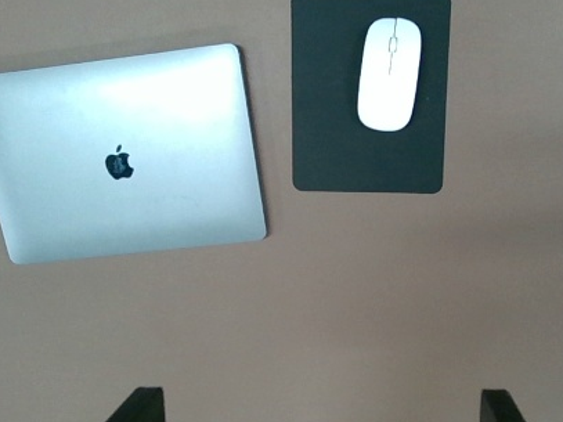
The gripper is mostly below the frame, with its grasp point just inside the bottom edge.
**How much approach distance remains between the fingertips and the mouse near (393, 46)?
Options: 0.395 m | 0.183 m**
0.395 m

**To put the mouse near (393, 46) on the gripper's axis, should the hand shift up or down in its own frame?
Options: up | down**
up

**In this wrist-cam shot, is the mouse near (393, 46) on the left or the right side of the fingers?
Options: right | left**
right

